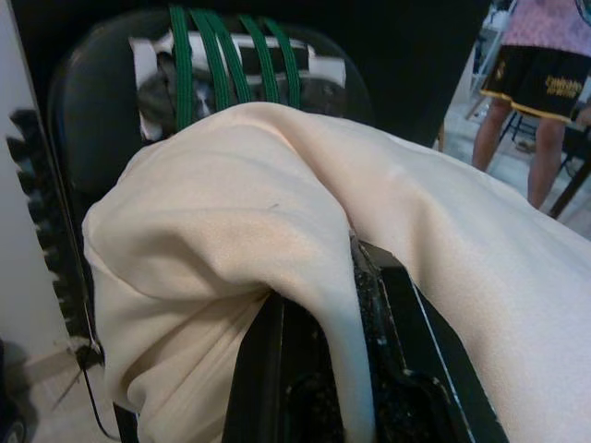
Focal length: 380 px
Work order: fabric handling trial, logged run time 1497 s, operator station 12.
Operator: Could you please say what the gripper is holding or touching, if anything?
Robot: A cream-coloured cloth.
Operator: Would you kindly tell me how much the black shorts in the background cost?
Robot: Sorry, the photo can't show their price.
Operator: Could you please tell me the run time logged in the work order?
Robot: The logged run time is 1497 s.
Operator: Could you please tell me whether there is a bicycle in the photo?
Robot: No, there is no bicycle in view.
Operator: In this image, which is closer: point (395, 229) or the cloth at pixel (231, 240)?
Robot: cloth at pixel (231, 240)
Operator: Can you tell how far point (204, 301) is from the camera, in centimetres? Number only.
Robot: 9.2
